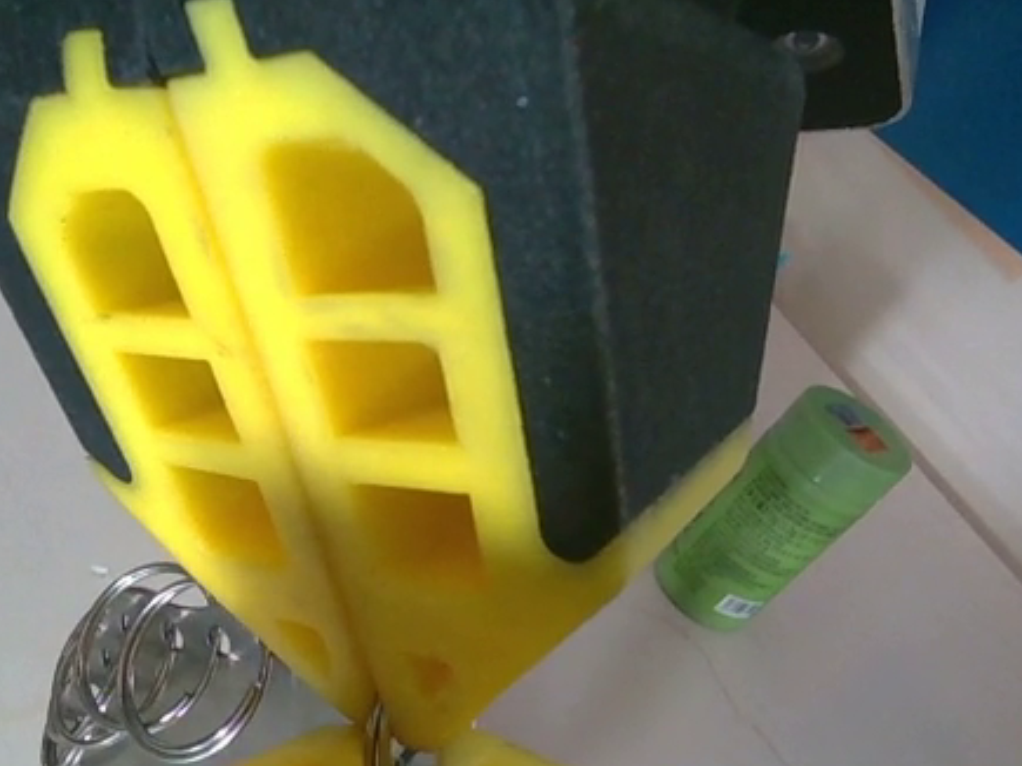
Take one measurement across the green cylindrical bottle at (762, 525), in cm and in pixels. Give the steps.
Actual span ≈ 11.4 cm
Edge pixels: (681, 607), (877, 411)
Span in pixels = √((877 − 681)² + (607 − 411)²) = 277 px
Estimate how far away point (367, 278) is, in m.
0.060
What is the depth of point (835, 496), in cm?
35.0
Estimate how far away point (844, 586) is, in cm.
47.4
